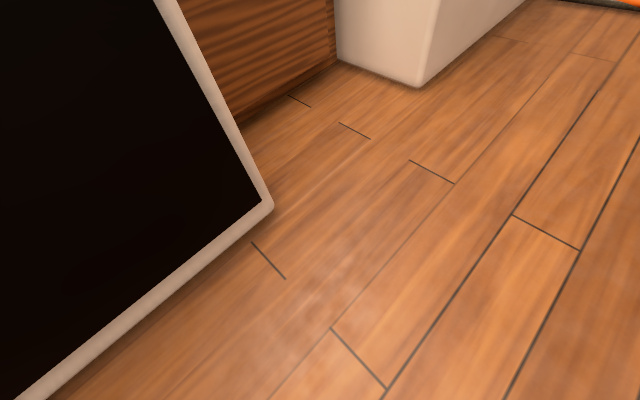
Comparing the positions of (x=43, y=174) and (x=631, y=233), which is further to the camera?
(x=631, y=233)

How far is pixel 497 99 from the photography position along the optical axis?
2.528 feet

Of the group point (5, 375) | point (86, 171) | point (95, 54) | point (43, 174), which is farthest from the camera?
point (5, 375)

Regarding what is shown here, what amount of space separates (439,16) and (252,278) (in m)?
0.824

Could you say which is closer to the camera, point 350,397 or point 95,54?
point 95,54

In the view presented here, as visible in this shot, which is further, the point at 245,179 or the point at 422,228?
the point at 422,228

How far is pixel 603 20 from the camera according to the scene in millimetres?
953

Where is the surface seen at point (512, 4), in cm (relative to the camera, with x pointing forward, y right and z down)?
(100.9, 78.0, -79.3)

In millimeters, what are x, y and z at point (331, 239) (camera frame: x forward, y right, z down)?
(569, 26, 90)

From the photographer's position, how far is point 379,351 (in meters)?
0.436

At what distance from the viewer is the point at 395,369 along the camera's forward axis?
0.419m

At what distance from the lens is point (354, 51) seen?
2.996 ft

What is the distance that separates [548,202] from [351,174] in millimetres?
448

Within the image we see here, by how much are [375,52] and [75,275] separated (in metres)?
0.955

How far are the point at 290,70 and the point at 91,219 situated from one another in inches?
26.54

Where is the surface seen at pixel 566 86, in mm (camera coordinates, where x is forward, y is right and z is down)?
(767, 760, -350)

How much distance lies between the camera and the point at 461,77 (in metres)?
0.856

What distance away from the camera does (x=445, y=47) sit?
31.35 inches

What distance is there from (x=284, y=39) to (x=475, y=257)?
2.461 ft

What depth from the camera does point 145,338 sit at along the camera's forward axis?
49.5 centimetres

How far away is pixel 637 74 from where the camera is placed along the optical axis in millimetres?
760

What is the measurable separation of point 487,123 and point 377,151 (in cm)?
33.1

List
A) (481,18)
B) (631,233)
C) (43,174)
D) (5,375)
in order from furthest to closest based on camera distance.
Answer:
(481,18), (631,233), (5,375), (43,174)
